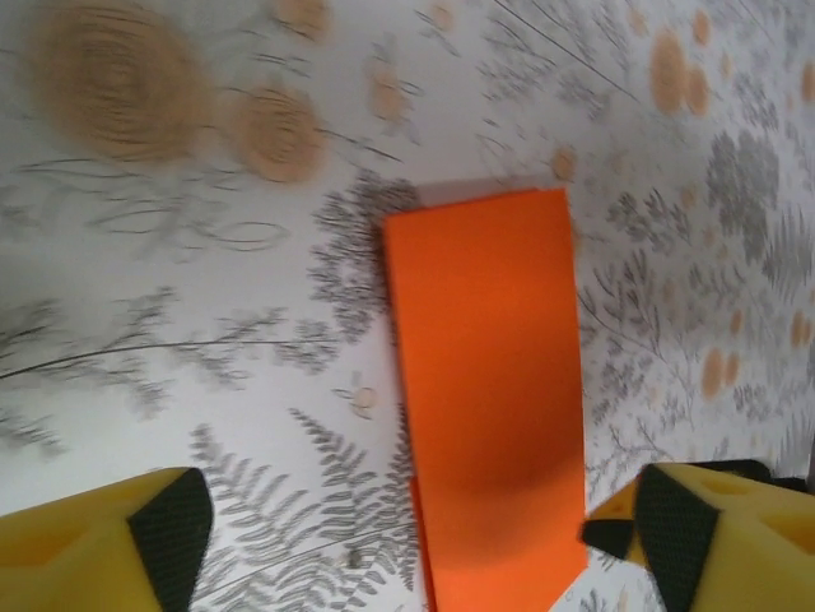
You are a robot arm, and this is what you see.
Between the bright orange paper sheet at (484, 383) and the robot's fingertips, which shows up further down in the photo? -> the robot's fingertips
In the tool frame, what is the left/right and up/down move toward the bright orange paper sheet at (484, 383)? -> right by 2.7 centimetres, down by 4.3 centimetres
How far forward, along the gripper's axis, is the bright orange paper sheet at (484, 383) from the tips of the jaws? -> 9.7 centimetres
